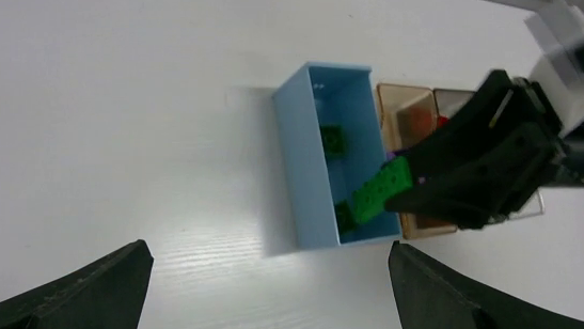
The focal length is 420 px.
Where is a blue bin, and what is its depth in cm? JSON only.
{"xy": [324, 94], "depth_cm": 44.9}
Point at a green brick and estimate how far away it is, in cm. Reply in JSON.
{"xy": [393, 179], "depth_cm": 35.2}
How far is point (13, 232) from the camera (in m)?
0.31
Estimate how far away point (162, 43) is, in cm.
38.7
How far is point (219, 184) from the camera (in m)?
0.39
